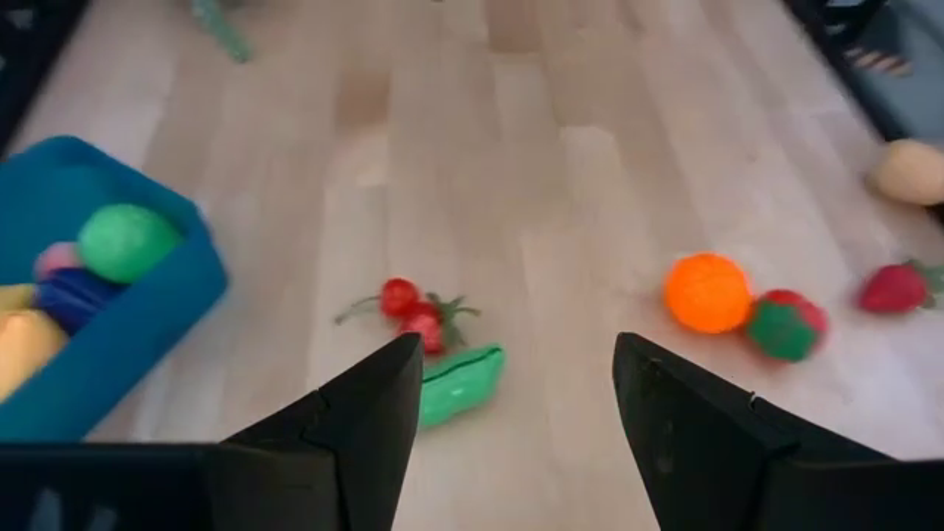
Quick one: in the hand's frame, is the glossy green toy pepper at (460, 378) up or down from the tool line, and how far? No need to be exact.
3 in down.
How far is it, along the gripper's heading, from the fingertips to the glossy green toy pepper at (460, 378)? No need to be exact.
5 in.
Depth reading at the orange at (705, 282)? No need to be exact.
11 in.
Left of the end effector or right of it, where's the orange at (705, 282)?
Right.
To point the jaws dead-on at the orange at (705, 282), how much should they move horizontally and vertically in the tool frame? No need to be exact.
5 in right and 2 in down.
